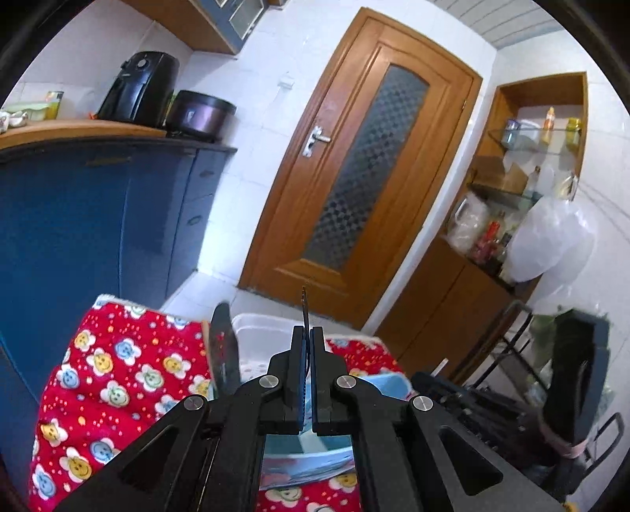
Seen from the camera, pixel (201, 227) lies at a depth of 124.8 centimetres.
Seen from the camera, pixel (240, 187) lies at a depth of 124.3 centimetres.
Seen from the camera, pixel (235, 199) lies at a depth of 127.0 centimetres.
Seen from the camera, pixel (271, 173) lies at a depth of 121.8 centimetres.
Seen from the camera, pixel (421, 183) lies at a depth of 122.4 centimetres.
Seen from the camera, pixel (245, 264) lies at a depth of 142.5 centimetres.
